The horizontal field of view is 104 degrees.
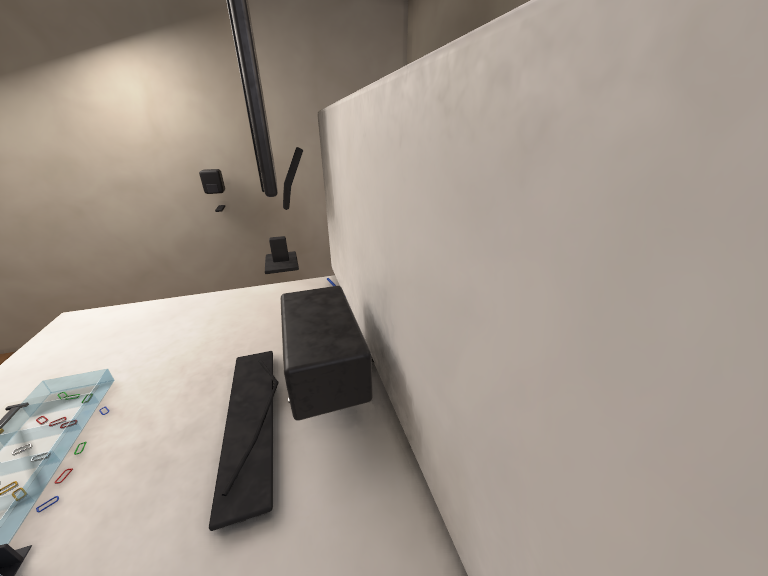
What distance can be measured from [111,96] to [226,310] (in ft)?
5.587

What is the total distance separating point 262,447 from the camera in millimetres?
797

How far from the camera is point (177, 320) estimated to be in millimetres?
1401

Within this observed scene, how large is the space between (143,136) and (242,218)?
30.97 inches

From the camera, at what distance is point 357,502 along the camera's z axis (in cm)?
70.4

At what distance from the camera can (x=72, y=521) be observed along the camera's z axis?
0.673m

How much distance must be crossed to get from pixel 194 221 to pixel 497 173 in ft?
8.627

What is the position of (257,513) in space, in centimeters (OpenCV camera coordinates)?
(-28.0, 50.0, 66.3)

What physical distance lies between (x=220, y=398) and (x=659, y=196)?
1.148m

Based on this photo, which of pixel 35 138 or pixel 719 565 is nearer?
pixel 719 565

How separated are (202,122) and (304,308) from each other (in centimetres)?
197.6

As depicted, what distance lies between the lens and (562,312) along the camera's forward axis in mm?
275

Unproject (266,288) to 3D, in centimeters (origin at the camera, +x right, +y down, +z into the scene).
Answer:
(-66.3, 0.3, 168.7)

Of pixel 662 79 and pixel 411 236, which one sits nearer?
pixel 662 79

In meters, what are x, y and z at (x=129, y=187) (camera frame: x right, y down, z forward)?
(-1.822, -0.720, 2.140)

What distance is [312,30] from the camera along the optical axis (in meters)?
2.081

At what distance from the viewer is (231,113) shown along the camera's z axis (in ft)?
7.020

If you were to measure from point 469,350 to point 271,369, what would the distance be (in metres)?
0.837

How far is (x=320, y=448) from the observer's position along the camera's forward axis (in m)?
0.826

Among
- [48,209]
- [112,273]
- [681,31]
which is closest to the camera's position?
[681,31]

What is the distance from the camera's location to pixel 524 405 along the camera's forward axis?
34.4cm

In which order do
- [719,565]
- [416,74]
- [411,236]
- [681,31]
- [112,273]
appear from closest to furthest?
[681,31]
[719,565]
[416,74]
[411,236]
[112,273]
